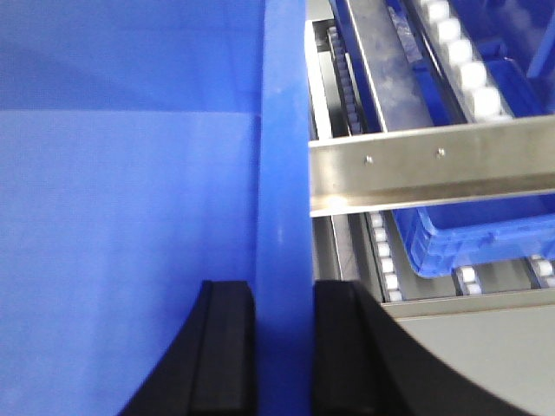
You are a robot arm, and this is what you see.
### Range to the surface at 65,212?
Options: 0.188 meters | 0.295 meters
0.295 meters

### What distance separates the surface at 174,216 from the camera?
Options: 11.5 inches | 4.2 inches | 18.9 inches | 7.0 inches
11.5 inches

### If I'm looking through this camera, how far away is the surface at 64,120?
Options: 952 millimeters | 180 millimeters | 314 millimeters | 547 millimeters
314 millimeters

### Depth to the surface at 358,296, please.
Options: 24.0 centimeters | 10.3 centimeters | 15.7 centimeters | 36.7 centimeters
10.3 centimeters

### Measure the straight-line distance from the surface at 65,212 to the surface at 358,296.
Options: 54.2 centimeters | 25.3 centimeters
25.3 centimeters

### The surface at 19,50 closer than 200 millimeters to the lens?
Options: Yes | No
No

